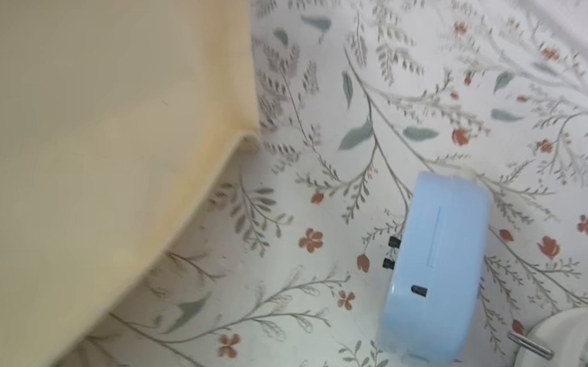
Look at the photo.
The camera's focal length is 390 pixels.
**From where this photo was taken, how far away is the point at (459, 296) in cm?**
Around 17 cm

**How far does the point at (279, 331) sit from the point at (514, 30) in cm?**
Around 35 cm

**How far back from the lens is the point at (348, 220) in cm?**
Around 28 cm

